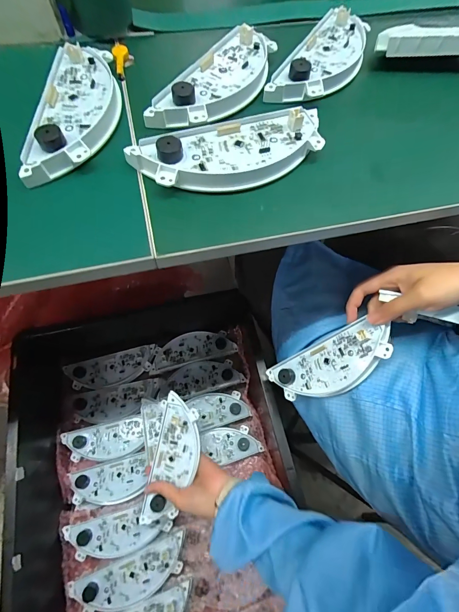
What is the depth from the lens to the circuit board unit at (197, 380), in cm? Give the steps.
Opposite edges: (159, 397), (240, 372)
Physical size across the view ≈ 16.8 cm
Apparent size = sqrt((240 - 159)^2 + (397 - 372)^2) = 85 px
Focal length ≈ 310 px
Depth = focal length * physical size / apparent size = 310 * 16.8 / 85 = 61.3 cm
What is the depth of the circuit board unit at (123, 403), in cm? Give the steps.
Opposite edges: (72, 405), (161, 386)
Physical size across the view ≈ 17.3 cm
Apparent size = sqrt((161 - 72)^2 + (405 - 386)^2) = 91 px
Depth = focal length * physical size / apparent size = 310 * 17.3 / 91 = 58.9 cm
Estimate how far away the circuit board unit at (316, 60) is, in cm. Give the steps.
Opposite edges: (348, 9), (266, 102)
Physical size across the view ≈ 13.3 cm
Apparent size = sqrt((348 - 266)^2 + (102 - 9)^2) = 124 px
Depth = focal length * physical size / apparent size = 310 * 13.3 / 124 = 33.2 cm
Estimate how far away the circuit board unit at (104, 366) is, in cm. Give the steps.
Opposite edges: (63, 373), (159, 347)
Physical size across the view ≈ 19.6 cm
Apparent size = sqrt((159 - 63)^2 + (373 - 347)^2) = 99 px
Depth = focal length * physical size / apparent size = 310 * 19.6 / 99 = 61.4 cm
